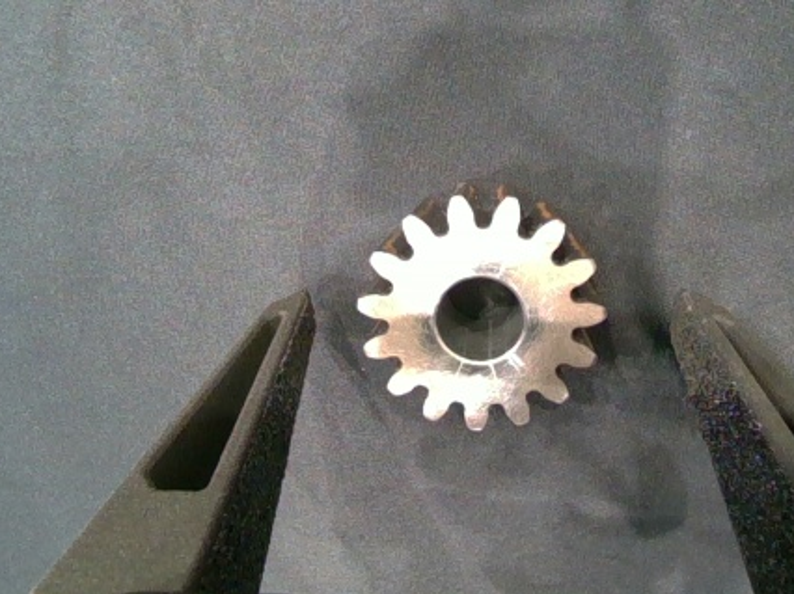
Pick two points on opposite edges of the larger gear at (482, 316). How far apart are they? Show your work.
Real span ≈ 3.8 cm
Opposite edges: (467, 200), (494, 405)
Apparent span = √((494 − 467)² + (405 − 200)²) = 207 px
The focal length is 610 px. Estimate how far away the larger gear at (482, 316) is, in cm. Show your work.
Depth = focal length × real span / apparent span = 610 × 3.8 / 207 = 11.2 cm
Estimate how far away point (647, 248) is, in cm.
11.7
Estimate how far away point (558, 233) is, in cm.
10.2
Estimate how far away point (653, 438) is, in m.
0.131
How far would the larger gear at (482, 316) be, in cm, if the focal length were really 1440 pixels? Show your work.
Depth = focal length × real span / apparent span = 1440 × 3.8 / 207 = 26.4 cm
